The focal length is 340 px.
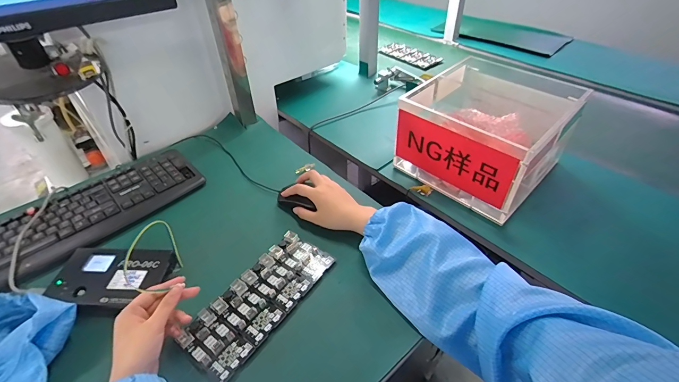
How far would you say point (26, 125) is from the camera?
1396 mm

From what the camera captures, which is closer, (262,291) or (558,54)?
(262,291)

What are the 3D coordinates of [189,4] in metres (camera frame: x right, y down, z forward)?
(-0.296, -0.368, 0.669)

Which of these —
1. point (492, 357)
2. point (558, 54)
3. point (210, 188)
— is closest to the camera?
point (492, 357)

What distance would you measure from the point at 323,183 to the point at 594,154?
1.861ft

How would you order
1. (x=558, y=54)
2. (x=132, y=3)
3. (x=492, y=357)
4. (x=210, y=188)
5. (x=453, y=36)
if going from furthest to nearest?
1. (x=453, y=36)
2. (x=558, y=54)
3. (x=210, y=188)
4. (x=132, y=3)
5. (x=492, y=357)

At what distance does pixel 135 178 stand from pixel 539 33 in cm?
132.1

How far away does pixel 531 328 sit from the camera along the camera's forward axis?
0.347m

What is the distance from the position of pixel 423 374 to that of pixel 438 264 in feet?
1.455

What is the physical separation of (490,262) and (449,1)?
1.091m

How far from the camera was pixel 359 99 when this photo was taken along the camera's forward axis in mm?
1004

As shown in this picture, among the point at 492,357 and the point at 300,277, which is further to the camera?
the point at 300,277

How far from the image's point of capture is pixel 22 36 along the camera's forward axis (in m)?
0.457

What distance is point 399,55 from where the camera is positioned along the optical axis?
118.1 cm

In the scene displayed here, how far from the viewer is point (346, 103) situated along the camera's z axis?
40.16 inches

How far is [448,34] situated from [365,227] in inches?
39.39

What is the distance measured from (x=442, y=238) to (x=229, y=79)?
57.3 centimetres

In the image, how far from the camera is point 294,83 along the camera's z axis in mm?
1064

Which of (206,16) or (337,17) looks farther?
(337,17)

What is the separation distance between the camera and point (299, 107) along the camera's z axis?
41.48 inches

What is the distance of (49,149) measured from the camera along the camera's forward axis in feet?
4.890

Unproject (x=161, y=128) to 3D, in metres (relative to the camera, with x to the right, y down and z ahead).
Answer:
(-0.388, -0.136, 0.738)

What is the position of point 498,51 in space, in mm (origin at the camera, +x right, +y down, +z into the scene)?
(536, -470, 1139)
